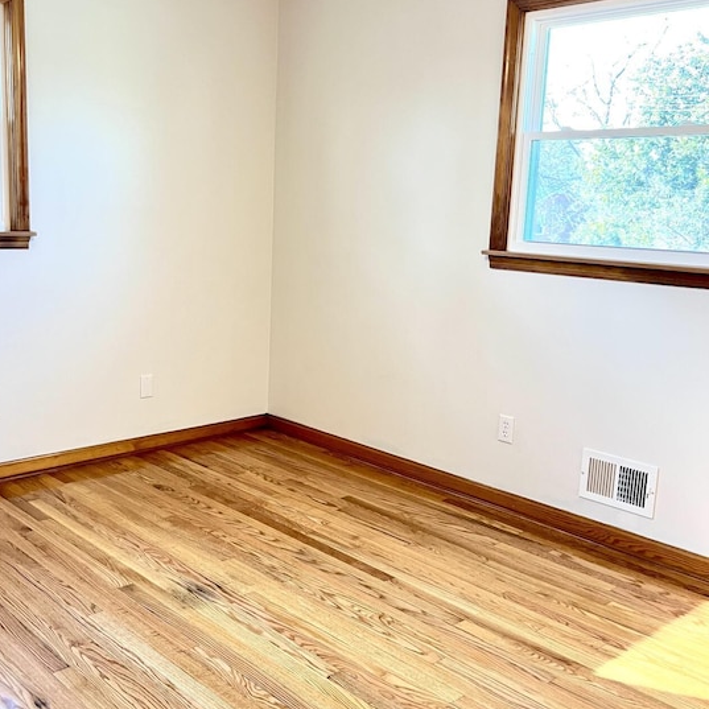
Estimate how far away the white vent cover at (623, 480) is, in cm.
338.5
